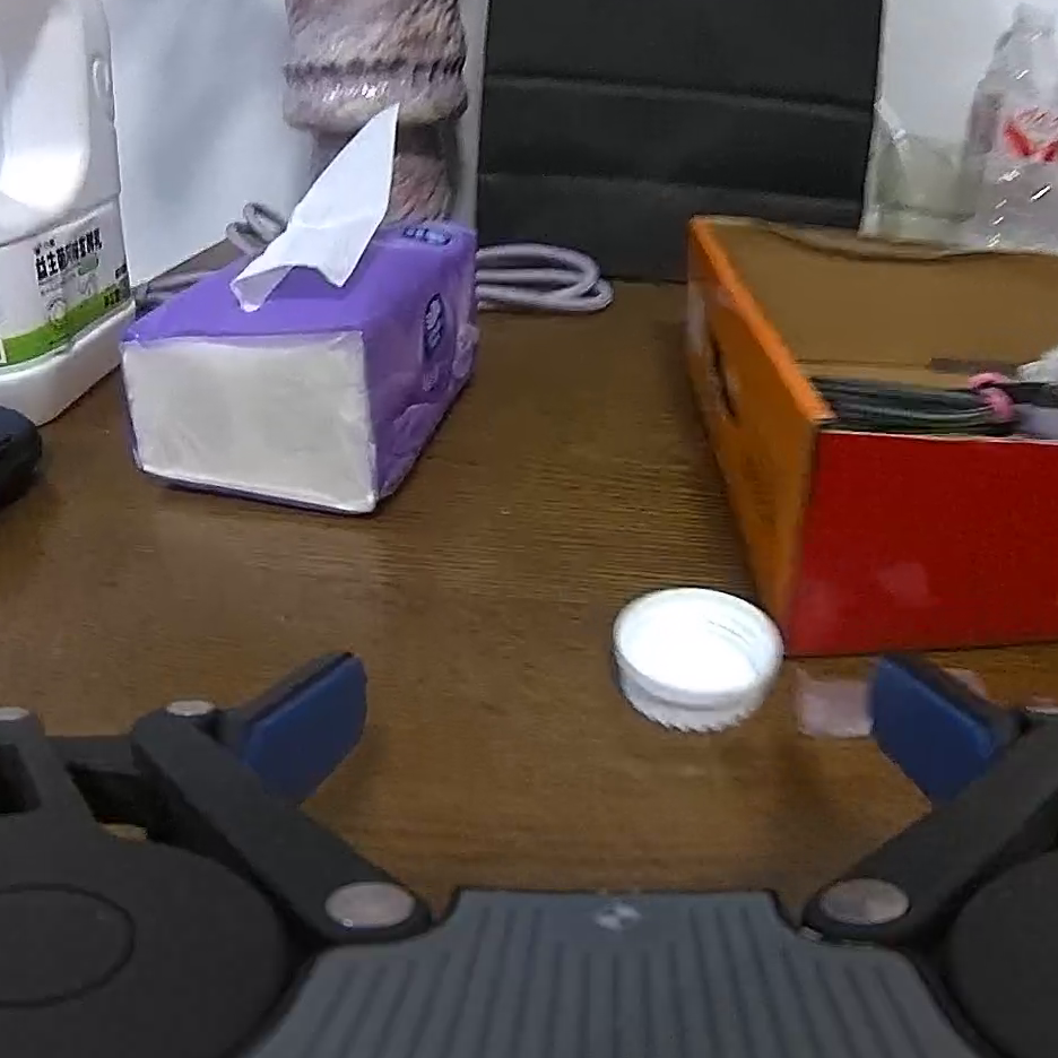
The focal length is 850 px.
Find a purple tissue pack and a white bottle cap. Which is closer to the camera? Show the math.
Purple tissue pack: at (309, 373), depth: about 25.4 cm
White bottle cap: at (699, 656), depth: about 20.5 cm
Compare the depths: 20.5 < 25.4
Answer: white bottle cap
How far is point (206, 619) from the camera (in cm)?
22.6
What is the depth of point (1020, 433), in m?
0.314
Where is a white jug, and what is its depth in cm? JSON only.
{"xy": [20, 170], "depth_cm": 30.4}
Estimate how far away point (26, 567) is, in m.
0.236
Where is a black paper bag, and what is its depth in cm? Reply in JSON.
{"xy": [687, 34], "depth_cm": 48.5}
